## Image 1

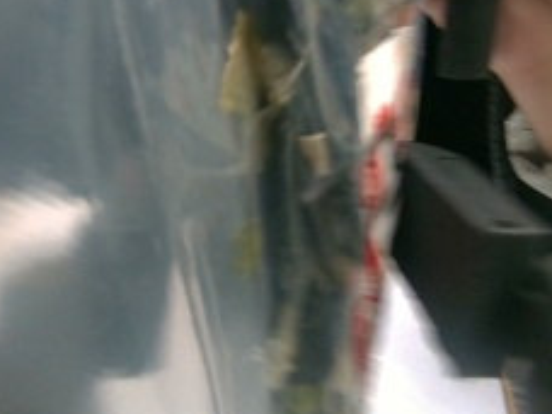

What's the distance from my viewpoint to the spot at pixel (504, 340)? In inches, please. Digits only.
2.9
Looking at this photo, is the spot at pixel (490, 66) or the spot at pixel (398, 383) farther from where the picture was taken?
spot at pixel (398, 383)
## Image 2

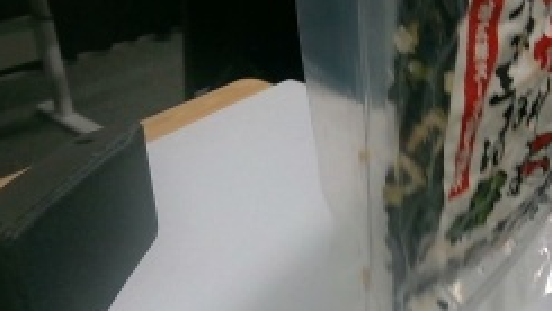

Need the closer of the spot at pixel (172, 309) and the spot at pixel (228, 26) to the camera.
spot at pixel (172, 309)
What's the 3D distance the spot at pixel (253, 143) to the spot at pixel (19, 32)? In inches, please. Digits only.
57.8
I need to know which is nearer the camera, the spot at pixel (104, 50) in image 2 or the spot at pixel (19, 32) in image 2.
spot at pixel (19, 32) in image 2
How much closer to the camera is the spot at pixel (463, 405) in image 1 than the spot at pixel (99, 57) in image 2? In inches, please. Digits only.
81.9
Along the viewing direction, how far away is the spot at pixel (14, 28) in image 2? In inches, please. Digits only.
67.1
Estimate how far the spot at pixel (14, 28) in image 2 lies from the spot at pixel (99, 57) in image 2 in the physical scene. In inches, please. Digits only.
29.2
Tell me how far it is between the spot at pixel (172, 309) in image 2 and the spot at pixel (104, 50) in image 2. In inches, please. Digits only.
90.9
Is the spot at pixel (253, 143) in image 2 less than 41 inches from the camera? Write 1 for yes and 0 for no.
1
